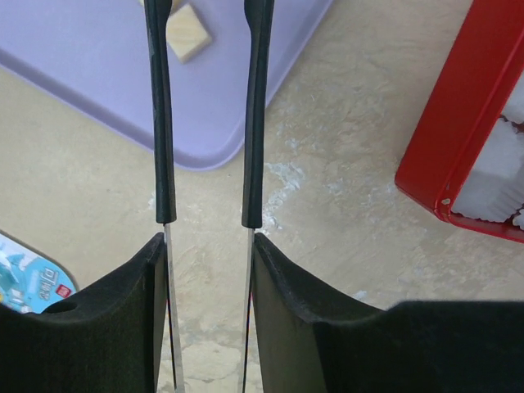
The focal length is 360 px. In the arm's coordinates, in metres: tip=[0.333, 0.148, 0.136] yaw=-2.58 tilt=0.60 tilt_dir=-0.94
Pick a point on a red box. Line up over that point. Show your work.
Red box: at (504, 24)
Spot straight below the gripper: (219, 175)
Error right in the image ≈ 0.155 m
Error up in the image ≈ 0.094 m
Image right, in the arm's axes = (cos(yaw), sin(yaw)) = (cos(-2.58), sin(-2.58)) = (-0.846, -0.533)
Image up, in the arm's axes = (-sin(yaw), cos(yaw)) = (0.533, -0.846)
Move = error right * image right + error up * image up = 0.155 * (-0.846, -0.533) + 0.094 * (0.533, -0.846) = (-0.081, -0.162) m
New position = tip + move = (0.333, 0.148) + (-0.081, -0.162) = (0.252, -0.014) m
Length of the move = sqrt((-0.081)^2 + (-0.162)^2) = 0.181 m
Already lined up (within 0.02 m)? 0.181 >= 0.02, so no
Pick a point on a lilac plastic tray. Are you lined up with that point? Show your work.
Lilac plastic tray: at (70, 42)
Spot straight below the gripper: (219, 175)
Error right in the image ≈ -0.099 m
Error up in the image ≈ 0.091 m
Image right, in the arm's axes = (cos(yaw), sin(yaw)) = (cos(-2.58), sin(-2.58)) = (-0.846, -0.533)
Image up, in the arm's axes = (-sin(yaw), cos(yaw)) = (0.533, -0.846)
Move = error right * image right + error up * image up = -0.099 * (-0.846, -0.533) + 0.091 * (0.533, -0.846) = (0.132, -0.024) m
New position = tip + move = (0.333, 0.148) + (0.132, -0.024) = (0.465, 0.124) m
Length of the move = sqrt(0.132^2 + (-0.024)^2) = 0.134 m
Lined up (within 0.02 m)? 0.134 >= 0.02, so no
